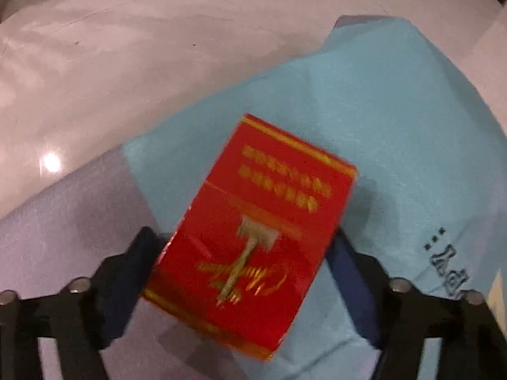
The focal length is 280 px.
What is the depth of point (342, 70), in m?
0.140
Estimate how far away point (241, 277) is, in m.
0.087
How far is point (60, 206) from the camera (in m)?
0.107
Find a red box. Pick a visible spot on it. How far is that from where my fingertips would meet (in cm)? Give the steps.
Where the fingertips would meet: pixel (239, 232), depth ≈ 13.1 cm
Red box: pixel (277, 193), depth ≈ 10.0 cm
Ahead = object depth − fingertip depth = 10.0 − 13.1 = -3.1 cm
Right of the fingertips ≈ 1.4 cm
Down from the fingertips ≈ -2.3 cm
Straight-line distance = √(ahead² + right² + down²) = √((-3.1)² + 1.4² + (-2.3)²) = 4.1 cm
